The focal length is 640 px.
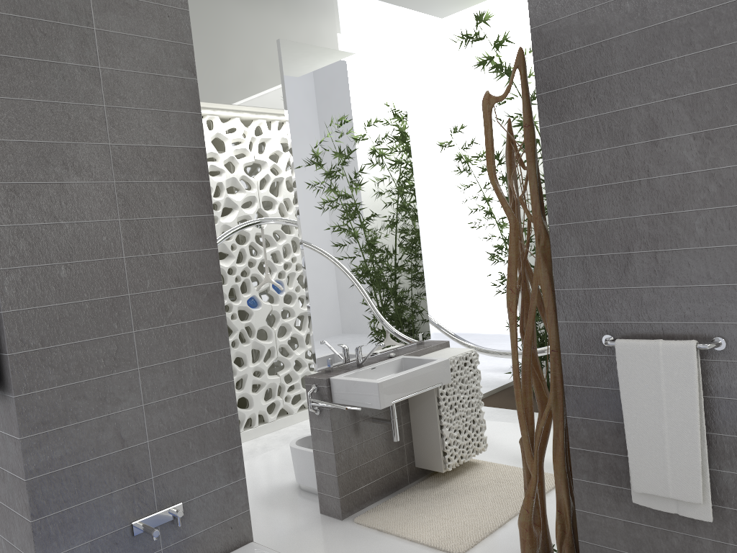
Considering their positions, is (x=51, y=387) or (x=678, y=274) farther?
(x=678, y=274)

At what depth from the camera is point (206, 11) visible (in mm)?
5527

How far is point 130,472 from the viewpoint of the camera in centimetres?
225

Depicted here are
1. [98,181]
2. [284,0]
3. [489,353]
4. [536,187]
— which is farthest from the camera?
[284,0]

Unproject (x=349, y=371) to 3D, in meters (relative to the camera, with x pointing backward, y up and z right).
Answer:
(-3.84, -0.57, -0.11)

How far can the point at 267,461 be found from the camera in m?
4.98

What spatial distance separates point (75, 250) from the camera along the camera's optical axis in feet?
7.02

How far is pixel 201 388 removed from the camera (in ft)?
8.07

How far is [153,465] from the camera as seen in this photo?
231 cm

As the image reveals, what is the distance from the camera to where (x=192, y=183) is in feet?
8.11

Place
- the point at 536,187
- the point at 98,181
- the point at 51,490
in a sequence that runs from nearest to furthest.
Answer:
the point at 51,490 → the point at 98,181 → the point at 536,187

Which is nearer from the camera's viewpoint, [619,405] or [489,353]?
[619,405]

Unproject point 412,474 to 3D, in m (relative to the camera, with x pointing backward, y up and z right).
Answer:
(-4.22, -1.31, 0.29)

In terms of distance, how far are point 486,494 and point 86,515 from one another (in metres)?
2.46

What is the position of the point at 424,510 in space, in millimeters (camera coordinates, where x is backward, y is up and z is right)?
(-3748, -1371, 328)

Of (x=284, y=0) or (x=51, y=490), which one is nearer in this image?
(x=51, y=490)

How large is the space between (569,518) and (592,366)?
77cm

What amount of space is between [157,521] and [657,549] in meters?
1.89

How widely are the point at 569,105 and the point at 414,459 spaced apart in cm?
260

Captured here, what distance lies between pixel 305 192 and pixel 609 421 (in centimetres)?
214

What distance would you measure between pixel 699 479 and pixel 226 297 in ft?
15.0

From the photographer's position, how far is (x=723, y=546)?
2.30 m

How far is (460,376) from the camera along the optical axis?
421 centimetres
